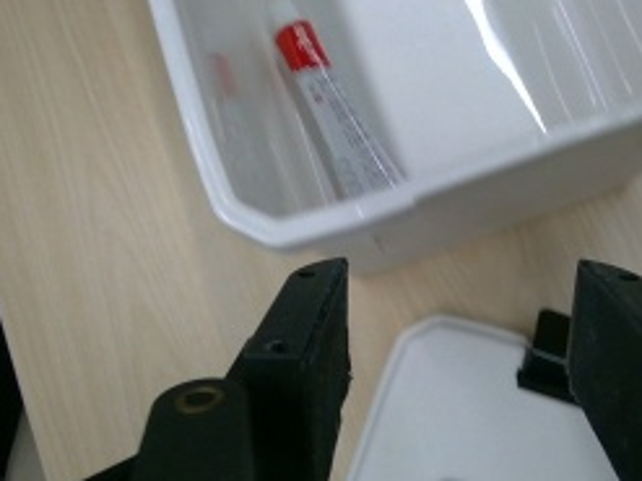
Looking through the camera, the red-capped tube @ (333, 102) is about 0.28 m away.
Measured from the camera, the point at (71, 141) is 0.33 m away.
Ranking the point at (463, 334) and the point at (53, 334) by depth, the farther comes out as the point at (53, 334).
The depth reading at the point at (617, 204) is 0.26 m.
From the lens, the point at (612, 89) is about 0.27 m away.
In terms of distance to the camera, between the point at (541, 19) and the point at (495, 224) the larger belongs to the point at (541, 19).
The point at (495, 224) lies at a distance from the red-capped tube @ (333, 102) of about 0.10 m.
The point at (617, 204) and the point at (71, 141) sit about 0.29 m from each other.
